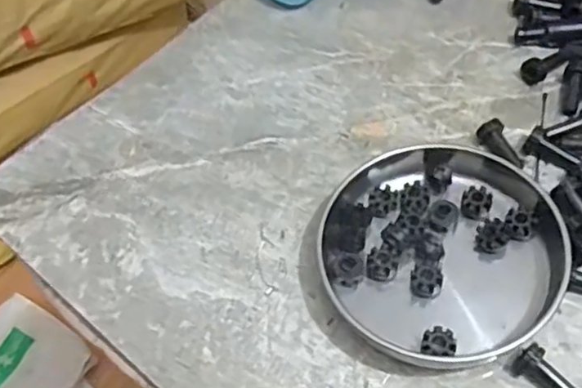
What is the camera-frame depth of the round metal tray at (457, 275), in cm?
39.0
